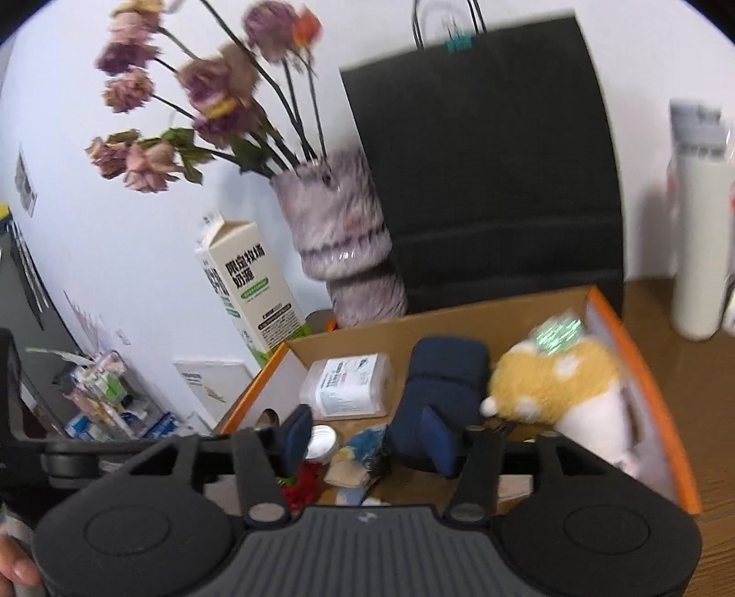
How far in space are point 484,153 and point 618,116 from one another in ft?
0.68

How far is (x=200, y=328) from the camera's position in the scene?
87.7 cm

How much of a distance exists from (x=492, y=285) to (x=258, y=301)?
0.901 feet

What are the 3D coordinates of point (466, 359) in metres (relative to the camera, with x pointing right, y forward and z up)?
(0.083, 0.284, -0.025)

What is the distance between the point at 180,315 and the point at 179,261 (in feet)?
0.67

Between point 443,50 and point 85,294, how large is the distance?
168.5 cm

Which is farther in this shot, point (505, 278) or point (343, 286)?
point (343, 286)

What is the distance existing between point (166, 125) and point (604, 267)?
772 mm

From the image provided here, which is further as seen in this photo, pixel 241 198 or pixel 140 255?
pixel 140 255

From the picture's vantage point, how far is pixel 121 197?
69.1 centimetres

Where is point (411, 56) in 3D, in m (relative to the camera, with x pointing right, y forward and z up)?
(0.041, 0.252, 0.267)

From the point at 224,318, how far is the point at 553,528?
85.5cm

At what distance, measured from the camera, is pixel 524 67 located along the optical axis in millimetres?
212

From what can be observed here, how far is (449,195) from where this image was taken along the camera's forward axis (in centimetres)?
31.9

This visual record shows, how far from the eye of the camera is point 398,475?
0.847 ft

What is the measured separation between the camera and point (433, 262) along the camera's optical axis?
36.7cm

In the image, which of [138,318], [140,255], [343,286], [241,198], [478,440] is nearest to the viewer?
[478,440]

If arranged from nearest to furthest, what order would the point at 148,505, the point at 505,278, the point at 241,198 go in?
the point at 148,505 < the point at 505,278 < the point at 241,198

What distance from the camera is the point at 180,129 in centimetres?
33.9

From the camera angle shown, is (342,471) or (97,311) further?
(97,311)

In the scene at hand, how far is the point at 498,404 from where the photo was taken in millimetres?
244

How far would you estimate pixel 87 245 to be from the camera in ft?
3.01

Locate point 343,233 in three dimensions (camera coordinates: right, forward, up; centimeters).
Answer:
(-3.0, 38.3, 11.3)
